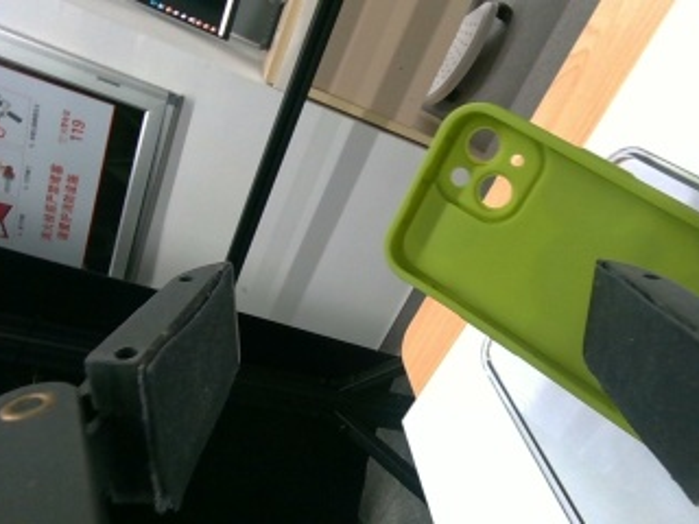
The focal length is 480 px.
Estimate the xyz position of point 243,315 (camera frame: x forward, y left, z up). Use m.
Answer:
(1.225, 0.271, -0.137)

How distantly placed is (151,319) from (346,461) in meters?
1.495

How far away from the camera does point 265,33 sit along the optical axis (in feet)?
5.963

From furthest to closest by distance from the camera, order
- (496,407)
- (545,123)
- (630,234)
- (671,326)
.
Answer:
(545,123) > (496,407) > (630,234) > (671,326)

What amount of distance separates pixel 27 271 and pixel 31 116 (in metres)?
0.370

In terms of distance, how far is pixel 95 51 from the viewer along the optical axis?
1089 millimetres

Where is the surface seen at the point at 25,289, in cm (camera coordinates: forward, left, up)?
(109.1, 73.6, -6.2)

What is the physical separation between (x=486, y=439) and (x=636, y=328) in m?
0.230

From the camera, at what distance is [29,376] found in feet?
3.632

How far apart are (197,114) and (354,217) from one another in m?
0.510

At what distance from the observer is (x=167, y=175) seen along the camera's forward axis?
1.257 m

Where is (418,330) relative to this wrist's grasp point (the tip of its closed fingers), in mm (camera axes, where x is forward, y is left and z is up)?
(327, -51, -57)

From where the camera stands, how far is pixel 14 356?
1079mm

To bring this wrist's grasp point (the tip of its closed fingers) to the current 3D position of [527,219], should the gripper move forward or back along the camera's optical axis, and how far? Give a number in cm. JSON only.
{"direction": "forward", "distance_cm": 6.4}

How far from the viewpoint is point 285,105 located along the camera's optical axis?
0.942 m

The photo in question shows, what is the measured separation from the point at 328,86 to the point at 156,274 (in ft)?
2.382

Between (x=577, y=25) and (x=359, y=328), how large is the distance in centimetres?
113.5

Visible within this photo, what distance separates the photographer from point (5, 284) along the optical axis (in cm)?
107.8

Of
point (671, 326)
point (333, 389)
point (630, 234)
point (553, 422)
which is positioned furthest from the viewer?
point (333, 389)

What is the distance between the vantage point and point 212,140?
4.038ft

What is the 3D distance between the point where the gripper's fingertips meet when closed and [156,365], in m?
0.061

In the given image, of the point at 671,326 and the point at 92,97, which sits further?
the point at 92,97

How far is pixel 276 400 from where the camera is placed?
1279 mm

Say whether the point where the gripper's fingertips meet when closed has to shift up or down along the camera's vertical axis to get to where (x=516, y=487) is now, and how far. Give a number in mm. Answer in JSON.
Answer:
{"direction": "down", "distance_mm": 117}

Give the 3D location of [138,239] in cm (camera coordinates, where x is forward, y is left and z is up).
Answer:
(133.1, 58.5, 6.4)

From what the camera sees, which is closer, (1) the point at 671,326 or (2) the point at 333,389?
(1) the point at 671,326

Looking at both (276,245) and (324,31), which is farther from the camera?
(276,245)
